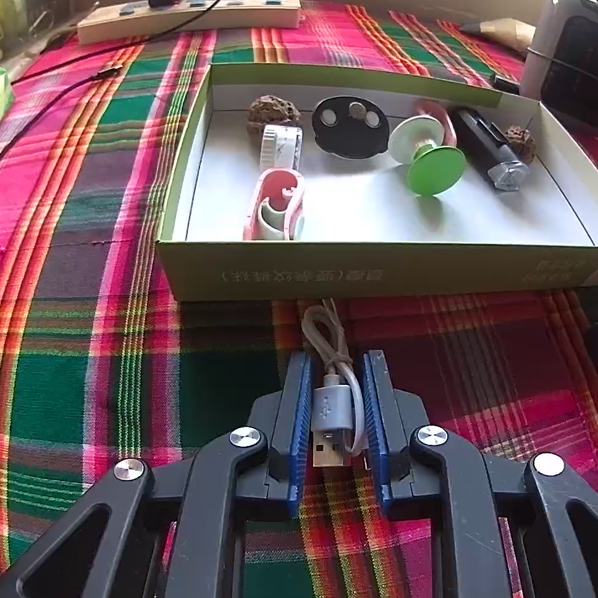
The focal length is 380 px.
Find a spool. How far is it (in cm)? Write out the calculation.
Location: (435, 170)
Edges: (407, 119), (446, 190)
Apparent span = √((446 - 407)² + (190 - 119)²) = 81 px
Physical span ≈ 4.4 cm
Distance from the camera = focal length × physical span / apparent span = 380 × 4.4 / 81 = 20.6 cm
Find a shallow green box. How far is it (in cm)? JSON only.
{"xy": [425, 245], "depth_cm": 13.3}
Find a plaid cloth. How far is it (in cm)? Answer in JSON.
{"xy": [34, 351], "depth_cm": 12.0}
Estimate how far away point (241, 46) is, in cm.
30.2
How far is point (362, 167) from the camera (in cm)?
21.0
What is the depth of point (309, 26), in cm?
36.8
